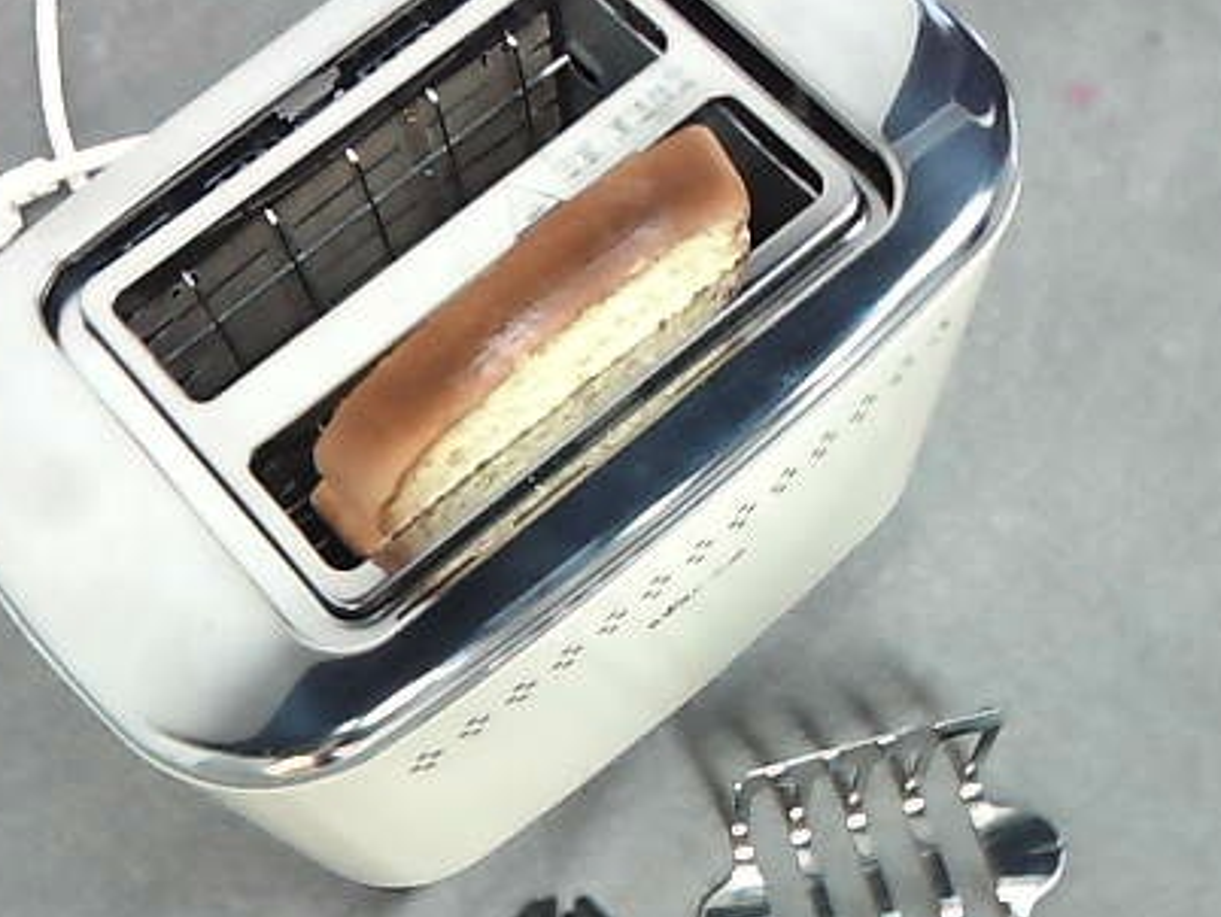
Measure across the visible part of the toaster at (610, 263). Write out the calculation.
True size: about 24.4 cm
Endpoints: (77, 688), (937, 4)
Size in the image = sqrt((937 - 77)^2 + (688 - 4)^2) = 1099 px
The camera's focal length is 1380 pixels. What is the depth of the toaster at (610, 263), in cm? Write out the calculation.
Distance = focal length * true size / size in the image = 1380 * 24.4 / 1099 = 30.6 cm
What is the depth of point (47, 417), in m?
0.304
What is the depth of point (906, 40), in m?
0.313
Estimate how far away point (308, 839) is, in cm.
36.2
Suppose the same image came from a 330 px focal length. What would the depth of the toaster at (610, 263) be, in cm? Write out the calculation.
Distance = focal length * true size / size in the image = 330 * 24.4 / 1099 = 7.3 cm
